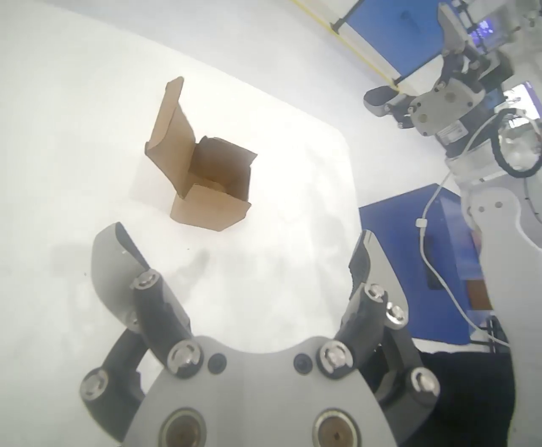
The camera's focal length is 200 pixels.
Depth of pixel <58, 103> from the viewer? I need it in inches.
9.7 in.
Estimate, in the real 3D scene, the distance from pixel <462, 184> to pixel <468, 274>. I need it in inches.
17.6 in.
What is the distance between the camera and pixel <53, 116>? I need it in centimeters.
24.0 cm.
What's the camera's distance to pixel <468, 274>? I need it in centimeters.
51.6 cm.
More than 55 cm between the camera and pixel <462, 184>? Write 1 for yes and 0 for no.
0
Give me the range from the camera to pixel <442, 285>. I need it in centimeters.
46.9 cm.
